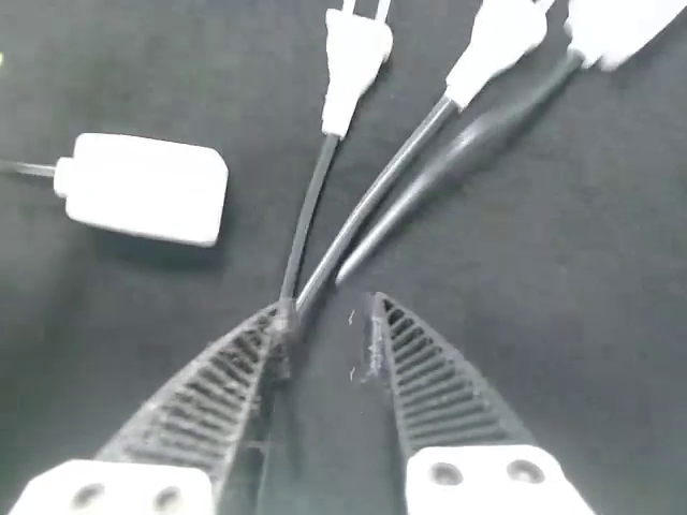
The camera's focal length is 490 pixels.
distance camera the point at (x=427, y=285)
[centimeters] It's roughly 17.8 cm from the lens.
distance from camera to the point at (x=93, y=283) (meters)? The depth is 0.178 m.
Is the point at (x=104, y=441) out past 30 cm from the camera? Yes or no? No
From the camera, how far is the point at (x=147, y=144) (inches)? Its depth is about 6.5 in.
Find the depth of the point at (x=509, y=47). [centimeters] Its depth is about 18.0 cm.
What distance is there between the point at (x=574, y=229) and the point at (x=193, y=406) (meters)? Estimated: 0.149 m.
